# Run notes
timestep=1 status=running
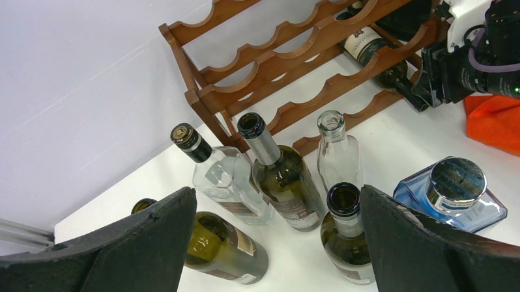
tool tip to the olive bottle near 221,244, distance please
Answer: about 23.6 cm
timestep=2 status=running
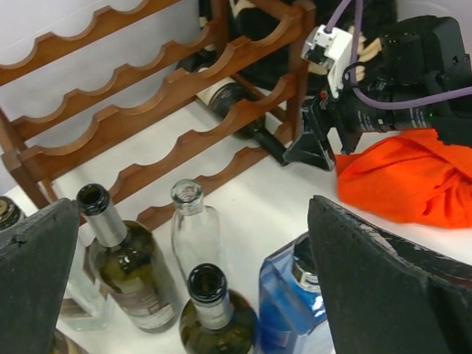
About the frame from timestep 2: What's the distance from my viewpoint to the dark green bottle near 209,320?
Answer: about 30.8 cm
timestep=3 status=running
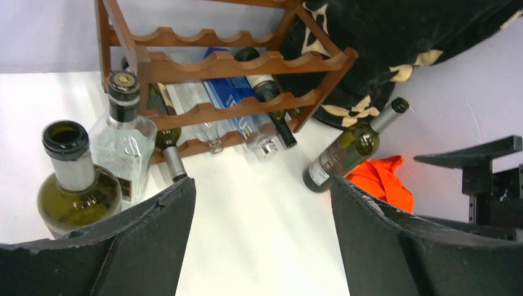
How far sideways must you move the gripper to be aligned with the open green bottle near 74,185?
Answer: left by 16.6 cm
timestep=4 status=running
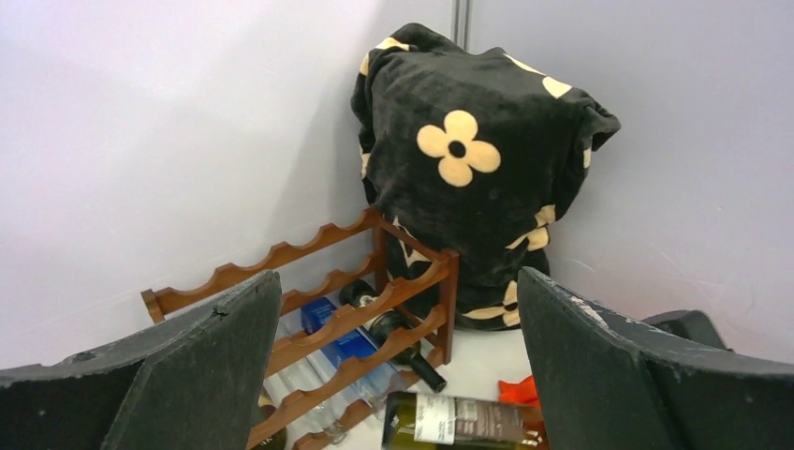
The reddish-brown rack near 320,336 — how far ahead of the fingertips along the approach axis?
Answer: about 15.2 cm
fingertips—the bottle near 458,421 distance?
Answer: about 38.0 cm
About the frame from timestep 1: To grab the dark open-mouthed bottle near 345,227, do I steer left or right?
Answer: right
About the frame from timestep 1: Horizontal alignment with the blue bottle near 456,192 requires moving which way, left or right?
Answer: right
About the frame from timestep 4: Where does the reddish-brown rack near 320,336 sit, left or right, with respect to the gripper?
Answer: left
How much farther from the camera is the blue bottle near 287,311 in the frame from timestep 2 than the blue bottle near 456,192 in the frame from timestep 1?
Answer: 11.2 cm
